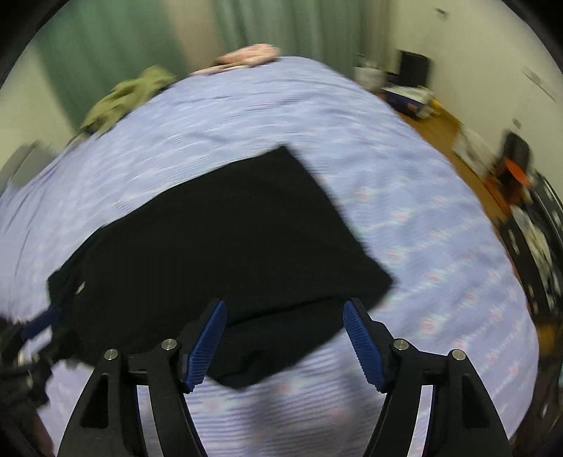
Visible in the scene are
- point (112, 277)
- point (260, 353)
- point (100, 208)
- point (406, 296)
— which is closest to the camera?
point (260, 353)

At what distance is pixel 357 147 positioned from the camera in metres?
0.355

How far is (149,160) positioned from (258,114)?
0.877 ft

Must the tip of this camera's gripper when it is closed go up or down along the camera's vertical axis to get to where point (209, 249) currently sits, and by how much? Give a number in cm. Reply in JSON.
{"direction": "up", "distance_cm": 2.8}

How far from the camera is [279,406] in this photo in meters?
0.167

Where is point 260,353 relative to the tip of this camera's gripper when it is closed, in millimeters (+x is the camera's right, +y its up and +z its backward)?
(-25, -73, -62)

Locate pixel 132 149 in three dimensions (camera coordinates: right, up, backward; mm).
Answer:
(-404, 244, -434)

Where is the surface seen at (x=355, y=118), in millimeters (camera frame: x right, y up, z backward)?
(161, 278, -416)

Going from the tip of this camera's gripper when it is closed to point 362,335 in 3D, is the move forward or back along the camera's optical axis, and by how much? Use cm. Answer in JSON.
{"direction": "back", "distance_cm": 4.5}

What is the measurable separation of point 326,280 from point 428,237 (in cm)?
16.6

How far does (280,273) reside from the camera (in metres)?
0.223

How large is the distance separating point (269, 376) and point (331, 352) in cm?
6.6

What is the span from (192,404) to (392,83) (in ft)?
8.231

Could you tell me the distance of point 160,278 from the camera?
0.236m

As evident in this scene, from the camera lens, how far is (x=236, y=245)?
25.1 centimetres

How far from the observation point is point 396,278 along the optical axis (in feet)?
0.748

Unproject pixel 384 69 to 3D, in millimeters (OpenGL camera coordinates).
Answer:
(998, 1740, -1492)

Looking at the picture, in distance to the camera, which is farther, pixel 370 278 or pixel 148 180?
pixel 148 180

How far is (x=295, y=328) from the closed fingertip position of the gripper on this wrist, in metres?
0.083

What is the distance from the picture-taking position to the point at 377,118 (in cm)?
42.1

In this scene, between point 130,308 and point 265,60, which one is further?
point 265,60

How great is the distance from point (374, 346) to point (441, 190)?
1.148 ft

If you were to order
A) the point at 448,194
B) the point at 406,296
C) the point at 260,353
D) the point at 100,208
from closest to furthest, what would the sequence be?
the point at 260,353
the point at 406,296
the point at 448,194
the point at 100,208

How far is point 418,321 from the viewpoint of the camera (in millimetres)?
199

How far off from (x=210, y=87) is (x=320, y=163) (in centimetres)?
63.3

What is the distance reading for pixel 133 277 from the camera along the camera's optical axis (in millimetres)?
241

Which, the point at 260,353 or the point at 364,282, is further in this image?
the point at 364,282
